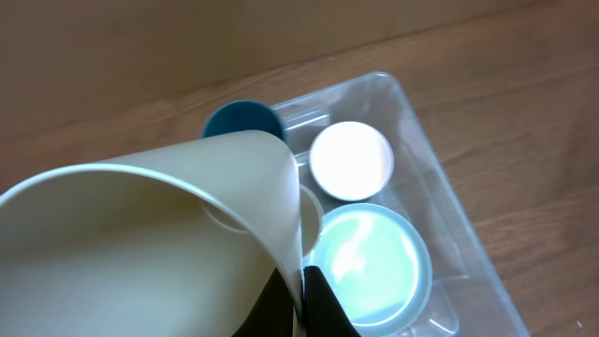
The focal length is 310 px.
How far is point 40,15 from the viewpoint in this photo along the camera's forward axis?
1.177 ft

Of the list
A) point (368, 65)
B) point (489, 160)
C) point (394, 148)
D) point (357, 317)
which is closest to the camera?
point (357, 317)

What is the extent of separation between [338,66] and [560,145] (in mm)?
415

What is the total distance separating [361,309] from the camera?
443 mm

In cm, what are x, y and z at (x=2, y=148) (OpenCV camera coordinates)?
(-54.5, -3.9, 55.0)

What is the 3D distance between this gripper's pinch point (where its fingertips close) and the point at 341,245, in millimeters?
388

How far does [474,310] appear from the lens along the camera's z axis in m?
0.451

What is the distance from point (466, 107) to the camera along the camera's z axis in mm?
550

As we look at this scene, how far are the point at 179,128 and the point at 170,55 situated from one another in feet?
0.430

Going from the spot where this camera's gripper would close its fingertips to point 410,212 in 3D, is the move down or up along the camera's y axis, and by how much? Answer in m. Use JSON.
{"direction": "down", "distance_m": 0.037}

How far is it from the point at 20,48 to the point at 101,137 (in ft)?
0.614

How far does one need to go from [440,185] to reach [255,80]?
0.377 m

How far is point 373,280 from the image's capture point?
454 mm

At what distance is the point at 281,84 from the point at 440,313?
465mm

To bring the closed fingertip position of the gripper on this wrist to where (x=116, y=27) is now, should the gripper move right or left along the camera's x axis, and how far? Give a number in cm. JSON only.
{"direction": "left", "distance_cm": 24.5}

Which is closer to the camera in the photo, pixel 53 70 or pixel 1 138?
pixel 53 70

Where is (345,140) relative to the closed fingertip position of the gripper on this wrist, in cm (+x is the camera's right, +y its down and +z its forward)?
(6.9, -7.8, 37.0)

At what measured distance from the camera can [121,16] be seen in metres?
0.388

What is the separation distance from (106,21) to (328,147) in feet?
1.117

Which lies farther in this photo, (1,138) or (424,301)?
(1,138)

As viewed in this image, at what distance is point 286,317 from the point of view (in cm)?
6.4

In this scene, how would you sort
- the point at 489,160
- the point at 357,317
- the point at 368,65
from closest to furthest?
the point at 357,317 < the point at 489,160 < the point at 368,65

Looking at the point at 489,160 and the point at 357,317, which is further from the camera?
the point at 489,160

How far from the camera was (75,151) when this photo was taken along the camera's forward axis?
0.545m

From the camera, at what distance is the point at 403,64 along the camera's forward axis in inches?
22.84

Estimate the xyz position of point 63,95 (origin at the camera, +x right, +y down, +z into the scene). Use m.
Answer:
(-0.389, -0.122, 0.491)

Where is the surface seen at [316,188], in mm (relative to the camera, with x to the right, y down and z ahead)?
(26, 32, 508)
